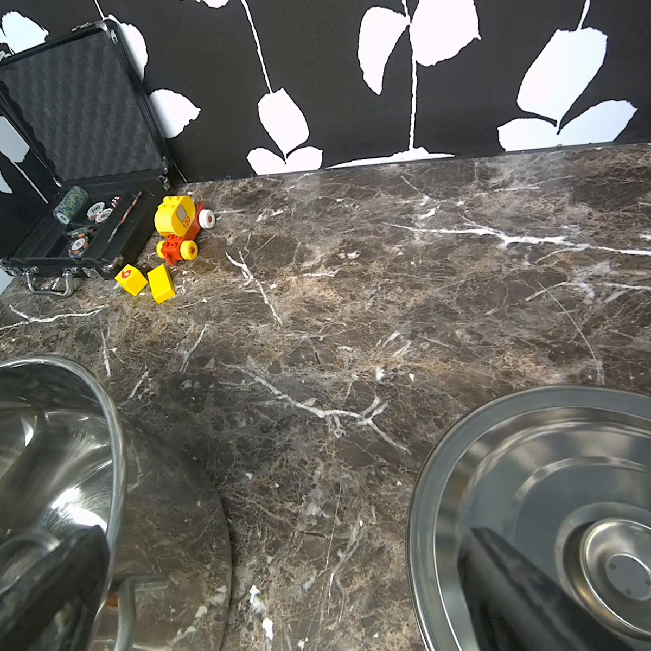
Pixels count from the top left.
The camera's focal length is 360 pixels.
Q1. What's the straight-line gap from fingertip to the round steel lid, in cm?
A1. 29.2 centimetres

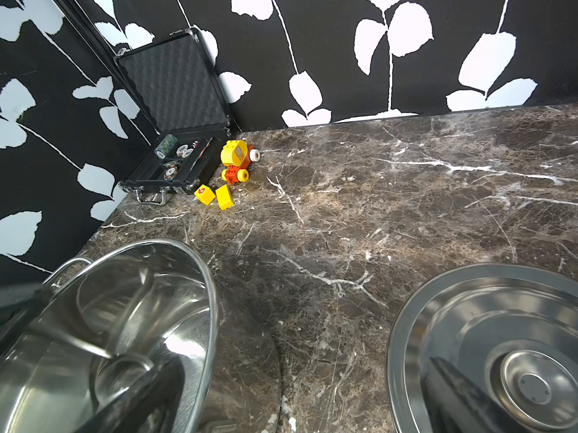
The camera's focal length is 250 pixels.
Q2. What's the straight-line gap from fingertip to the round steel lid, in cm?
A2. 29.3 centimetres

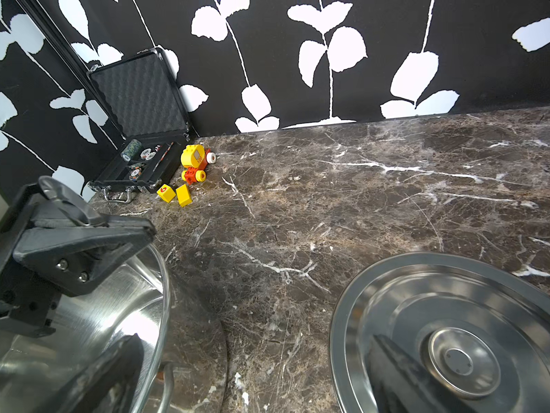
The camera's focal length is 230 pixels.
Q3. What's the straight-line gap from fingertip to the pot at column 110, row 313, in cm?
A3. 32.0 centimetres

